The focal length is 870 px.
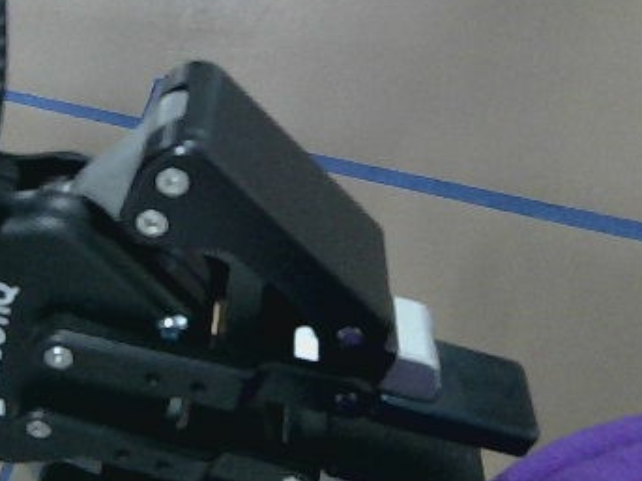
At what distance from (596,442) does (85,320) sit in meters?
0.14

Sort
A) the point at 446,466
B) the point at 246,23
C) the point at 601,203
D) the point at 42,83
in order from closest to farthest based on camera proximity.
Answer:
the point at 446,466 → the point at 601,203 → the point at 246,23 → the point at 42,83

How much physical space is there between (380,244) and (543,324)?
292mm

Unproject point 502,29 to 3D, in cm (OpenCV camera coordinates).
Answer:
(11.0, -12.9, 53.1)

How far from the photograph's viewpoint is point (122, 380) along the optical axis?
18.4 centimetres

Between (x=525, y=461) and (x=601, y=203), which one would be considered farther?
(x=601, y=203)

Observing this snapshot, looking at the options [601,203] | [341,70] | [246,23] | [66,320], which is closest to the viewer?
[66,320]

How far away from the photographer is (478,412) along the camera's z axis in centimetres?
20.4

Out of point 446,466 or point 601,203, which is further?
point 601,203

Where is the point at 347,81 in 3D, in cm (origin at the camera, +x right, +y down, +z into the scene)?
(1.7, -10.5, 57.1)

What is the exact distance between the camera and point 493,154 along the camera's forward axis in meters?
0.51

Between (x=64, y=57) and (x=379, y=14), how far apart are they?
0.28m

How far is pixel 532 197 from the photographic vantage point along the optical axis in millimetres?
495

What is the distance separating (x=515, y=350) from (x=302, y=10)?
28.0 cm

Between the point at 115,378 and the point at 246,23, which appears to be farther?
the point at 246,23

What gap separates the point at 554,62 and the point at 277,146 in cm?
36.7

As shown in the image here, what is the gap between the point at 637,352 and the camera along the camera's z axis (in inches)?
17.71

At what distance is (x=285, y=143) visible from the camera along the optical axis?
0.608 feet

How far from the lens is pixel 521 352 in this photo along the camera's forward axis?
18.68 inches

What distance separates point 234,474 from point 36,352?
0.06 m

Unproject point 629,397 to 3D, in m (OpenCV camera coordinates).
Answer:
(0.150, 0.076, 0.446)

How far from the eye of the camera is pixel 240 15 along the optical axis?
0.63 m

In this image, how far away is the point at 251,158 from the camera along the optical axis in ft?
0.56
